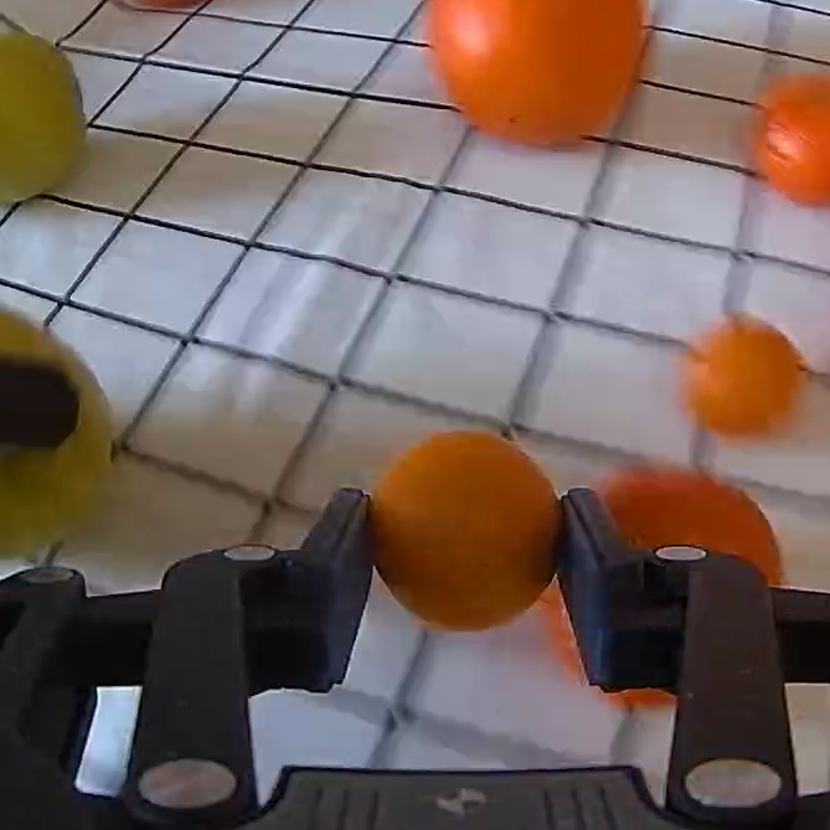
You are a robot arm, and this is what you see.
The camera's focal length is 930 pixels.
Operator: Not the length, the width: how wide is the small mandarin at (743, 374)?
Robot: 2.9 centimetres
